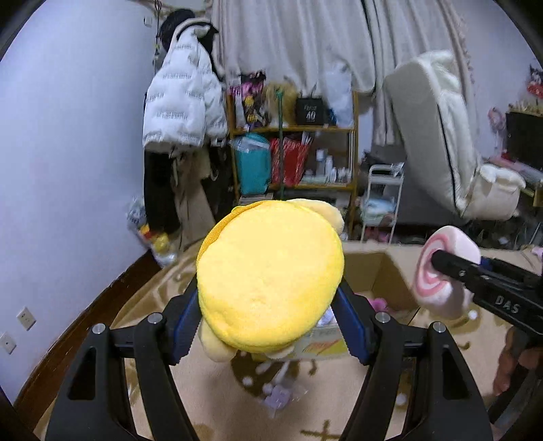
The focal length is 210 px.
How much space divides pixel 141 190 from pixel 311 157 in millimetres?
1065

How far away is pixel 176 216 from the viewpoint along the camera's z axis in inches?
43.34

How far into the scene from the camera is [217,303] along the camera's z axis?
0.296 ft

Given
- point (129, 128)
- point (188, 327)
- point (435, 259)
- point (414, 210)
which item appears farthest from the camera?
point (414, 210)

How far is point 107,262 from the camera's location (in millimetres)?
903

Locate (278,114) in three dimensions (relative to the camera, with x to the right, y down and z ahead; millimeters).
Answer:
(53, -563, 998)

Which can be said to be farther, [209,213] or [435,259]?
[209,213]

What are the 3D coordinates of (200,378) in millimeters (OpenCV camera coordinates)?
(-104, 242, 243)

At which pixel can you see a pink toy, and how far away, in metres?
(378,302), 0.289 metres

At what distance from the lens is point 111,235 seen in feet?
3.059

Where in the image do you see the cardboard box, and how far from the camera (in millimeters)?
(384, 275), 339 millimeters

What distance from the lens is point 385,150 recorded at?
45.42 inches

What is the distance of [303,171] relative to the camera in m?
1.237

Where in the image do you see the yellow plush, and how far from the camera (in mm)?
[270, 288], 92 mm

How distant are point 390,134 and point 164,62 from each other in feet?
4.200

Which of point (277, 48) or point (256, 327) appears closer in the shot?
point (256, 327)

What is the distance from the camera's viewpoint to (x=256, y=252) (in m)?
0.101

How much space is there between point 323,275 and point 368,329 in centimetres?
3.4

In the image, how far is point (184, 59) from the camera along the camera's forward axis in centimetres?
69.5

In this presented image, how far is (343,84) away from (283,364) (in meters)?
1.201
